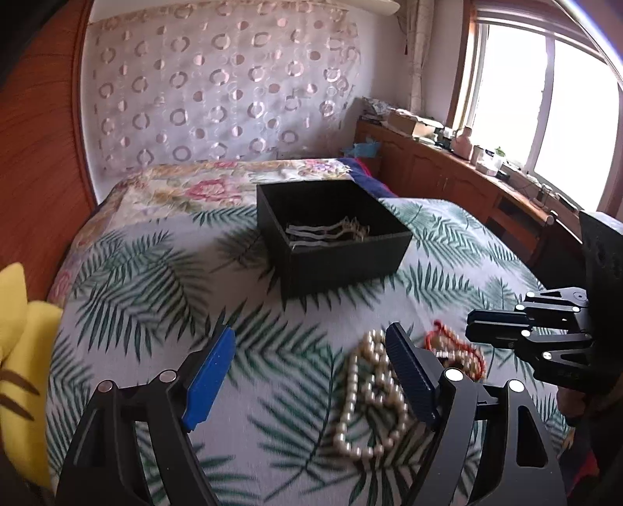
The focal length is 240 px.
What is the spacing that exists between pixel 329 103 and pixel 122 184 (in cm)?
174.1

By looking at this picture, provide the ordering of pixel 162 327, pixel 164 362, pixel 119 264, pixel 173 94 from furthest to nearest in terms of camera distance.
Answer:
pixel 173 94 → pixel 119 264 → pixel 162 327 → pixel 164 362

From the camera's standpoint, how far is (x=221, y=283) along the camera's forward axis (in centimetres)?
21.8

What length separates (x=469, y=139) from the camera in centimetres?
121.4

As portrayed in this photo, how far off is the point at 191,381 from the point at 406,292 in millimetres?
220

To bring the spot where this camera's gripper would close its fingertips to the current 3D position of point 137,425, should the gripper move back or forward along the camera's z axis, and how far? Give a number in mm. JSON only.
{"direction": "back", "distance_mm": 25}

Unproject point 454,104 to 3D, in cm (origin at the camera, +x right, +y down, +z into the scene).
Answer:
(116.6, -131.4, 136.2)

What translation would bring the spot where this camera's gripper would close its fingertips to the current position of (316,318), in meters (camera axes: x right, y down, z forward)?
(0.005, 0.012, 0.072)

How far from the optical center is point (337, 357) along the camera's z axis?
0.176m

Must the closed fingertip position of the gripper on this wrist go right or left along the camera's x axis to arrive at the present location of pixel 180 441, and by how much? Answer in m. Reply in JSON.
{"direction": "left", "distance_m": 0.032}

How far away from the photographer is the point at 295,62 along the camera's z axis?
55.81 inches

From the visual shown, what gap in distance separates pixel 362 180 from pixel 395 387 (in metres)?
1.231

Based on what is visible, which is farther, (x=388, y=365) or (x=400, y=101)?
(x=400, y=101)

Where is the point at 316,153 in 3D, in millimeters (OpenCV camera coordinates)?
(47, -1030, 2057)

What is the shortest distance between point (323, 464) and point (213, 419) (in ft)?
0.256

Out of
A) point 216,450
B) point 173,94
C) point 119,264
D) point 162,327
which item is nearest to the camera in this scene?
point 216,450

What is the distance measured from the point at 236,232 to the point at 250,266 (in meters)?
0.064

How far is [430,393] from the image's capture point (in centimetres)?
6.4

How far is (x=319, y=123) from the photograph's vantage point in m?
1.857

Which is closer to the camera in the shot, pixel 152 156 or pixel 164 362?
pixel 164 362

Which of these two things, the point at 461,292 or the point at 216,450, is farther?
the point at 461,292

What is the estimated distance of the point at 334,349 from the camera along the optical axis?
0.182m

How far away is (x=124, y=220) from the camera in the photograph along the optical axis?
2.224 ft

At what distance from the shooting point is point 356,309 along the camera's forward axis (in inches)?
8.45

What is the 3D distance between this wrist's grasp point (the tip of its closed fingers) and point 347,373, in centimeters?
6.5

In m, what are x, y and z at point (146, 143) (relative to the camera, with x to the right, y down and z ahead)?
(-1.331, -0.980, 1.412)

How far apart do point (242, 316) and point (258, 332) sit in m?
0.021
